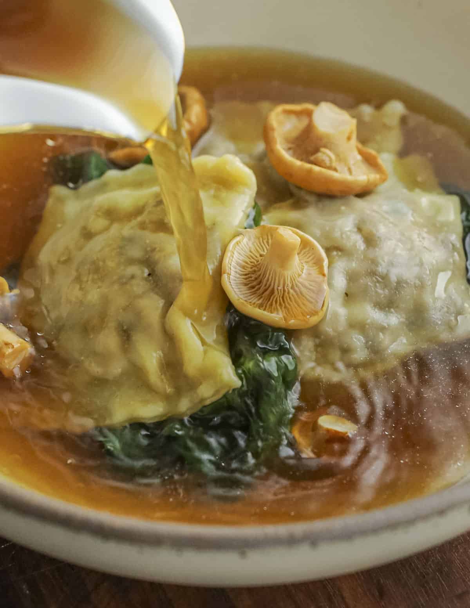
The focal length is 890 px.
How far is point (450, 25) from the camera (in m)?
0.245
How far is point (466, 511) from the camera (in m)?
0.145
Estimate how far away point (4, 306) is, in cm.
20.3
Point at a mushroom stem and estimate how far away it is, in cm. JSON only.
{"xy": [283, 250], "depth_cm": 17.9}
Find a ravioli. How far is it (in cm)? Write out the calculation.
Location: (133, 292)
Opposite edges: (126, 422), (140, 165)
Apparent span = sqrt((140 - 126)**2 + (422 - 165)**2) = 257 px
Real span ~ 5.6 cm
Distance = focal length * real span / apparent span = 890 * 5.6 / 257 = 19.4 cm
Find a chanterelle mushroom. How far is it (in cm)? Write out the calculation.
Location: (321, 150)
Opposite edges: (266, 118), (380, 183)
Apparent span = sqrt((380 - 266)**2 + (183 - 118)**2) = 131 px
Real span ~ 3.2 cm
Distance = focal length * real span / apparent span = 890 * 3.2 / 131 = 21.7 cm
